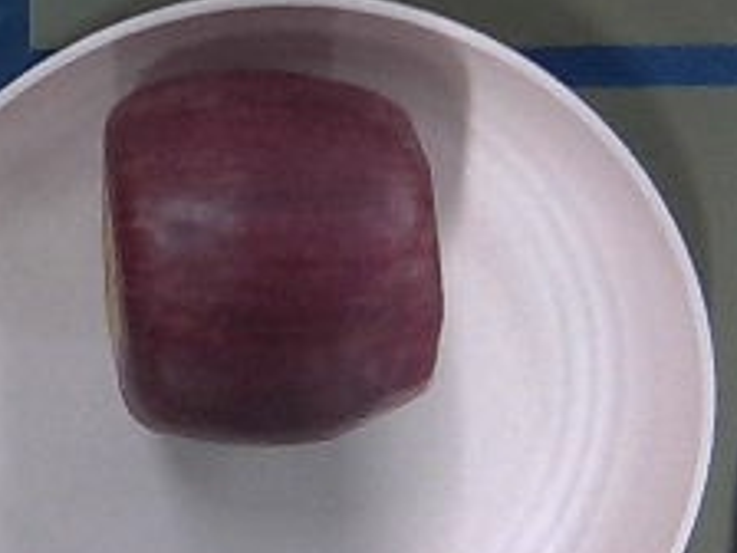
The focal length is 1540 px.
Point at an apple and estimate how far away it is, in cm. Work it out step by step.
Location: (271, 195)
Endpoints: (263, 71), (283, 443)
Span in pixels = √((283 - 263)² + (443 - 71)²) = 373 px
True span ≈ 7.4 cm
Distance from the camera = focal length · true span / span in pixels = 1540 · 7.4 / 373 = 30.6 cm
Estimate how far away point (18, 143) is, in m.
0.337
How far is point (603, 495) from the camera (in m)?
0.360
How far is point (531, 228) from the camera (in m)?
0.352
